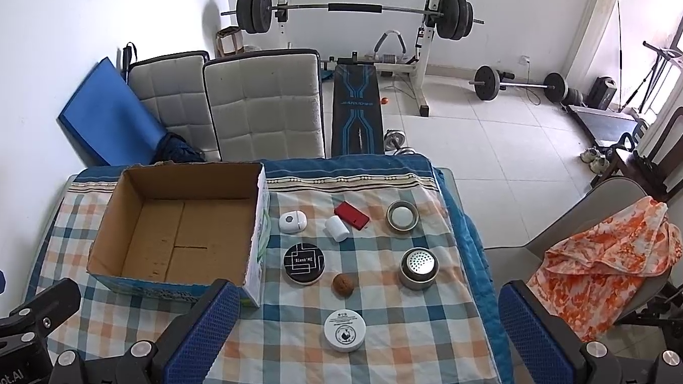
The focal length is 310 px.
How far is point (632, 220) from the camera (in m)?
0.594
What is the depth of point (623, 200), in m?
0.655
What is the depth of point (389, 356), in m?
0.457
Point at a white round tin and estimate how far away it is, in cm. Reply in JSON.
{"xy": [344, 332], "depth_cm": 45.2}
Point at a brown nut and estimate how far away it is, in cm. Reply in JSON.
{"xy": [344, 284], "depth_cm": 51.9}
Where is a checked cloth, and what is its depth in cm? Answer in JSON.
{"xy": [397, 380], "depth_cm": 43.0}
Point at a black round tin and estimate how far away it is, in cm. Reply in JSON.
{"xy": [304, 264], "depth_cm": 53.4}
